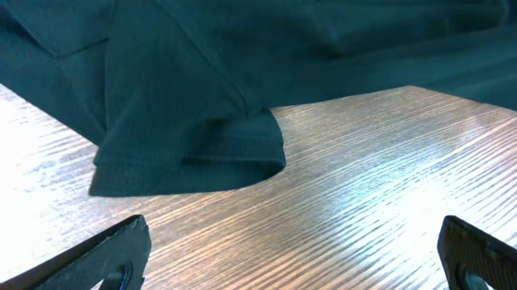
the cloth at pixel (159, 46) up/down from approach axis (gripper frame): 33 millimetres up
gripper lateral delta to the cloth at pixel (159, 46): 86 millimetres to the left
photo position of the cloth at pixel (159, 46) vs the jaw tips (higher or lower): higher
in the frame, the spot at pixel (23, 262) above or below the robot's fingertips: below
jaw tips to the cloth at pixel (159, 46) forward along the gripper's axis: 120 millimetres
